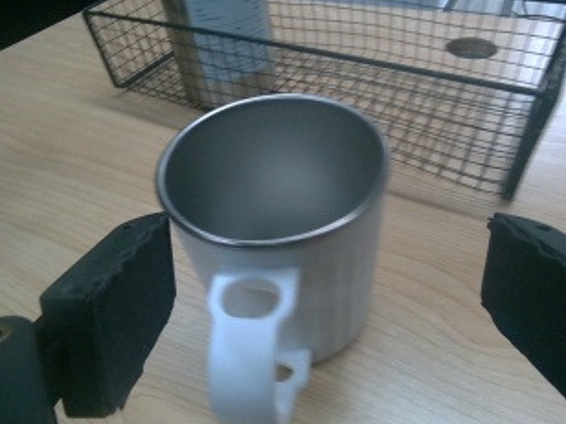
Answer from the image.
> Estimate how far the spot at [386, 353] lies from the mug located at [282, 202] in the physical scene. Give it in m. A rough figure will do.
0.09m
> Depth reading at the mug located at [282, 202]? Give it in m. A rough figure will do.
0.21m
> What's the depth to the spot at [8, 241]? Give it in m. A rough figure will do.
0.28m
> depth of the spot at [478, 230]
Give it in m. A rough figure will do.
0.24m
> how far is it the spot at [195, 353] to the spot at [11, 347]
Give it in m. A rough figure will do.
0.16m
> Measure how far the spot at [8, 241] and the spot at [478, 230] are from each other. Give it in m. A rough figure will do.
0.31m
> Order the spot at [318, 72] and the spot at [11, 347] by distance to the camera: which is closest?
The spot at [11, 347]
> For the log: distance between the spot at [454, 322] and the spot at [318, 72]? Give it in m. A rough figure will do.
0.28m
